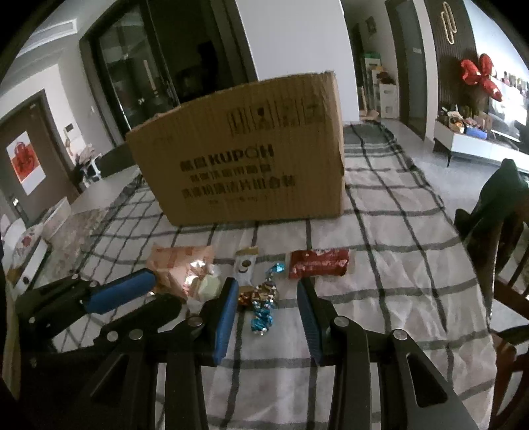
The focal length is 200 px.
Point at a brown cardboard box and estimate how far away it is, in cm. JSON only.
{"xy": [256, 150], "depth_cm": 17.3}
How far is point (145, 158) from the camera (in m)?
0.195
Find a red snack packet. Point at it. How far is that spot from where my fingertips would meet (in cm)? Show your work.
Where the fingertips would meet: at (269, 283), depth ≈ 12.9 cm
Red snack packet: at (311, 262), depth ≈ 16.7 cm
Ahead = object depth − fingertip depth = 16.7 − 12.9 = 3.8 cm
Right of the fingertips ≈ 3.5 cm
Down from the fingertips ≈ -0.8 cm
Distance = √(ahead² + right² + down²) = √(3.8² + 3.5² + (-0.8)²) = 5.2 cm
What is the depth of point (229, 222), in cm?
25.0
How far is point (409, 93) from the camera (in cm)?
194.5
